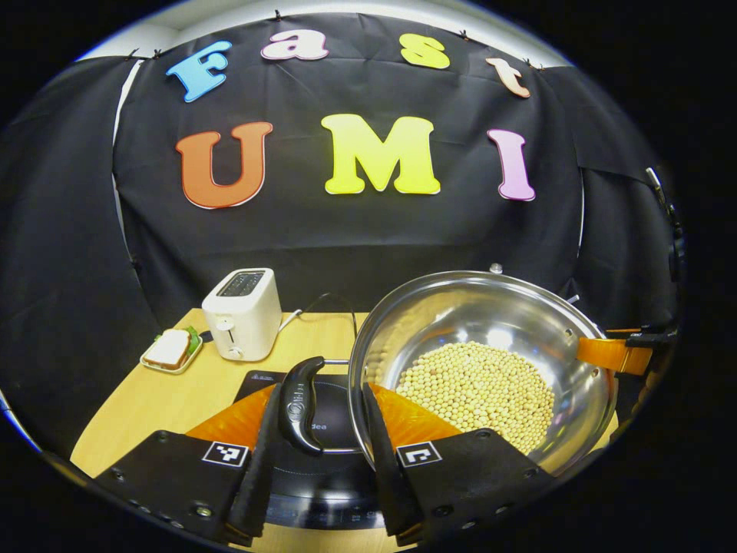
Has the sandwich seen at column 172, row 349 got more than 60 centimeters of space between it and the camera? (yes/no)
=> No
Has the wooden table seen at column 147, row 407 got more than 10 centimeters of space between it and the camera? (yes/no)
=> Yes
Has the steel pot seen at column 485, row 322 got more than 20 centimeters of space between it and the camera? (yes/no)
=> Yes
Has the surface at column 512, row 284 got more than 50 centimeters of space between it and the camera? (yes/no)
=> No
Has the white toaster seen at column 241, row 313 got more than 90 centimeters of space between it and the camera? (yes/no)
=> No
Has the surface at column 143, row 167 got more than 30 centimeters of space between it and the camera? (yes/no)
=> Yes
